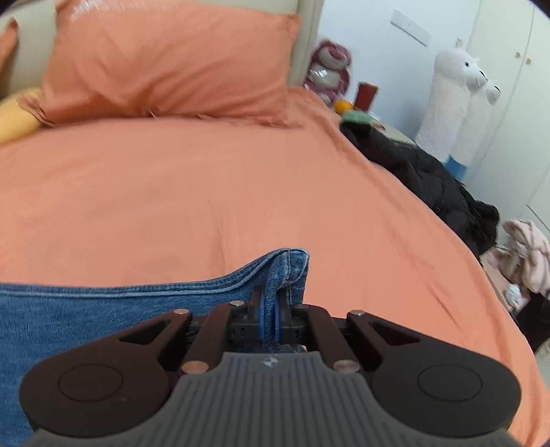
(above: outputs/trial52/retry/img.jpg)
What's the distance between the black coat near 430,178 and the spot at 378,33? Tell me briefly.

About 71.4 cm.

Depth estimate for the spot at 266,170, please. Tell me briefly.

39.9 cm or so.

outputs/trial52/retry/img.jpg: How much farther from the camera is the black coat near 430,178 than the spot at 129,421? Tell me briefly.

Around 63.6 cm, I think.

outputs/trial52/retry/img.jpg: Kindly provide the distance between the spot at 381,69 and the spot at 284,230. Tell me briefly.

Looks like 108.7 cm.

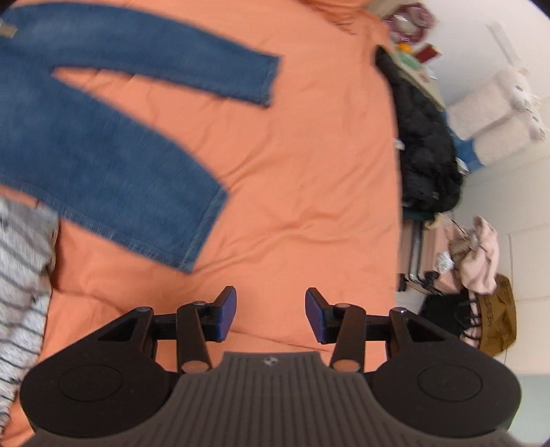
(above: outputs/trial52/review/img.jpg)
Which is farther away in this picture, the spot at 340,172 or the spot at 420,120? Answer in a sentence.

The farther one is the spot at 420,120.

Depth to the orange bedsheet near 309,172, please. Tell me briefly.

About 46.1 cm from the camera.

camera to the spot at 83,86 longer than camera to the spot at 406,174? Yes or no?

no

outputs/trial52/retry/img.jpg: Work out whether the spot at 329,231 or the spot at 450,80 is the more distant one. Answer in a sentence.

The spot at 450,80 is farther.

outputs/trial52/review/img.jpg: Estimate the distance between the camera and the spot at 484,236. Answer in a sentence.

The spot at 484,236 sits about 94.8 cm away.

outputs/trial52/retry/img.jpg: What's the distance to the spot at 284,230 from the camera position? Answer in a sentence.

The camera is 30.4 cm from the spot at 284,230.

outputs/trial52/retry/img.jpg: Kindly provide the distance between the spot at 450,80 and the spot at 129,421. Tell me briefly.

About 128.2 cm, straight-line.

